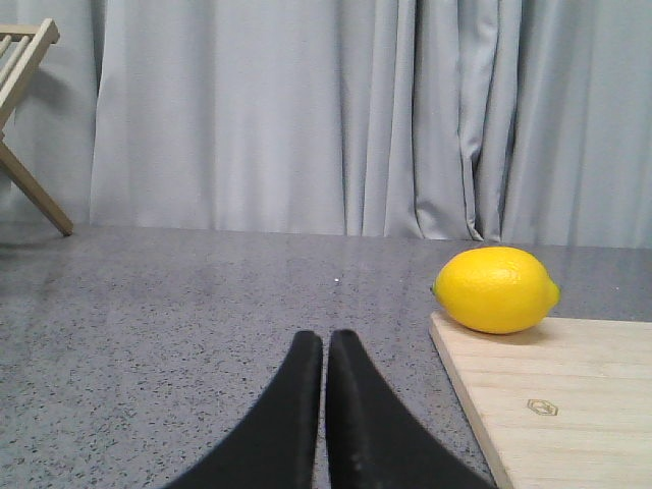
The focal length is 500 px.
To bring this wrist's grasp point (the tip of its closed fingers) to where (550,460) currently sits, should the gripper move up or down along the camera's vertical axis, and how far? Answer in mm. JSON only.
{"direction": "down", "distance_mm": 85}

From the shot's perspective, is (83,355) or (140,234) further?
(140,234)

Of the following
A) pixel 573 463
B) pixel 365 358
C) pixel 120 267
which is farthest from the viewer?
pixel 120 267

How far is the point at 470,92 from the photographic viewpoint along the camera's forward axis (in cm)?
68.0

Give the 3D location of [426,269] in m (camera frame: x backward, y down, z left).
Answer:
(-0.603, 0.055, -0.120)

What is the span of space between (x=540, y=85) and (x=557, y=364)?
0.46m

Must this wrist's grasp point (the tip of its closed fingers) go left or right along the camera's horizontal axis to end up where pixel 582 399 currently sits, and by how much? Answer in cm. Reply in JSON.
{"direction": "right", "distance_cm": 15.5}

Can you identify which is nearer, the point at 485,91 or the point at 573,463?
the point at 573,463

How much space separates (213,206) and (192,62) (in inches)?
7.96

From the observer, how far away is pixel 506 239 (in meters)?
0.75

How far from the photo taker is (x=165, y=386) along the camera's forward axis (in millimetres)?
332

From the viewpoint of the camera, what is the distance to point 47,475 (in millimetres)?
251

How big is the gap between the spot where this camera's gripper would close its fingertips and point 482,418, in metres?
0.20

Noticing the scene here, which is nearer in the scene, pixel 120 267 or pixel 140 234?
pixel 120 267

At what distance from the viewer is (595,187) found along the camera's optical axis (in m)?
0.76

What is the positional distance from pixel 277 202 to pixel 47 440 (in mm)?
489

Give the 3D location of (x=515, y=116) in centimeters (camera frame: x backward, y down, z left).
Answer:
(-70.8, -15.0, -26.5)

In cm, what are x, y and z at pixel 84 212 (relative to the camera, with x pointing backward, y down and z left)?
(-73.2, -1.7, 35.1)

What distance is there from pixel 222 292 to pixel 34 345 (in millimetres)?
168

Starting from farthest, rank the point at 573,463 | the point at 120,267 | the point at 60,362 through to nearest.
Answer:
the point at 120,267, the point at 60,362, the point at 573,463

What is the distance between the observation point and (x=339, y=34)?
692 mm

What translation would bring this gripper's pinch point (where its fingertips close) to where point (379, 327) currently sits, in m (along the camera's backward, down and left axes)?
(-0.321, 0.057, -0.046)

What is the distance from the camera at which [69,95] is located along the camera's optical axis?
0.69 m

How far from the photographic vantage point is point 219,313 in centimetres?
45.0

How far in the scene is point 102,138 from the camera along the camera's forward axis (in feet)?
2.31

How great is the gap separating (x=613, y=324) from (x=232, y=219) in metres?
0.51

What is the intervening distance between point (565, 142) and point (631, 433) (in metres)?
0.55
